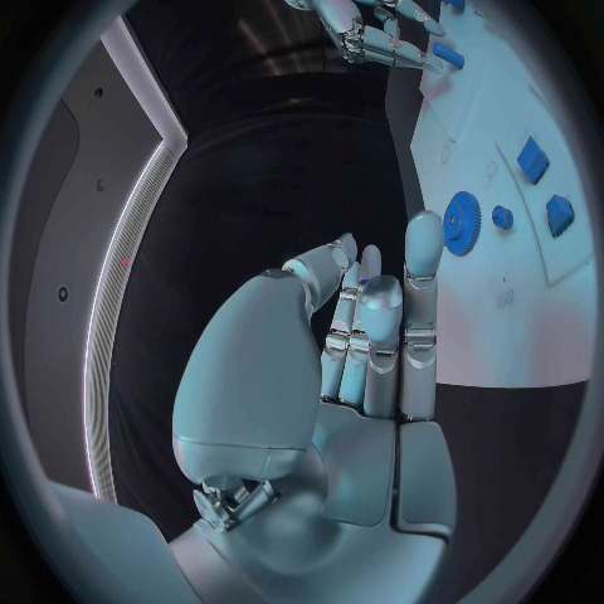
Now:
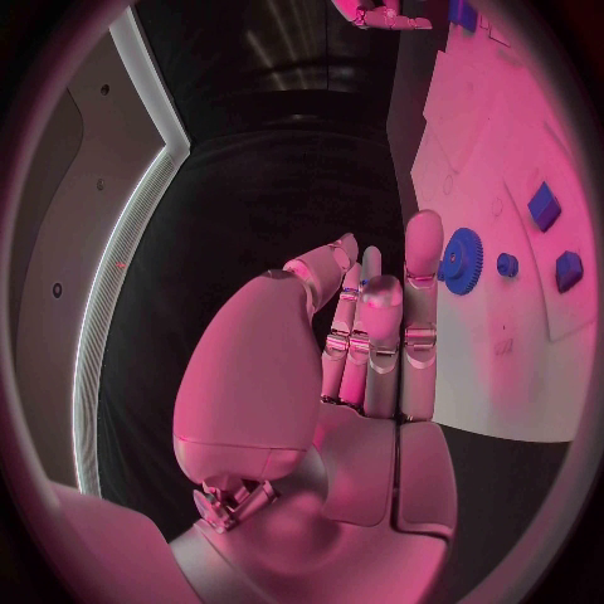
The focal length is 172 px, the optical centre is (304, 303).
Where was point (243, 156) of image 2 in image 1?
[242, 144]
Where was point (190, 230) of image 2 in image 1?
[192, 222]
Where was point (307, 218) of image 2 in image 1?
[309, 200]
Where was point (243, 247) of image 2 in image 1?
[246, 233]
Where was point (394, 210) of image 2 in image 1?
[395, 188]
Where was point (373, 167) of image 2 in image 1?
[372, 147]
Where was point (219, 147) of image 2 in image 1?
[217, 138]
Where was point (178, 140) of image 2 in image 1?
[175, 134]
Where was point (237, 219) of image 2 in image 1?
[239, 206]
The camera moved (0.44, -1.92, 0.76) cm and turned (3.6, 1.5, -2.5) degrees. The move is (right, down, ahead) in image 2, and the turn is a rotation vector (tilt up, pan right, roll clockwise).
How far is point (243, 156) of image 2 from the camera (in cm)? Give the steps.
Same point in image 1: (242, 144)
Lens distortion: too large to triangulate
Depth ~ 94.6 cm
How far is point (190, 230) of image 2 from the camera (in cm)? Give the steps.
Same point in image 1: (192, 222)
Lens distortion: too large to triangulate
Depth ~ 85.2 cm
